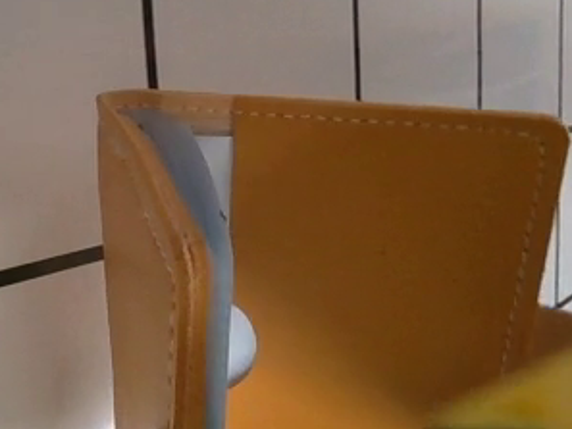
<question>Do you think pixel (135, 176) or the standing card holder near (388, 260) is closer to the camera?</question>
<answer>pixel (135, 176)</answer>
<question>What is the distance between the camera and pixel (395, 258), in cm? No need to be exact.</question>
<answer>roughly 15 cm</answer>
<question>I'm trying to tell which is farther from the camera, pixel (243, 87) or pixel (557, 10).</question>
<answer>pixel (557, 10)</answer>
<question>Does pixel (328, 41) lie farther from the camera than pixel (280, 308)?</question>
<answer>yes</answer>
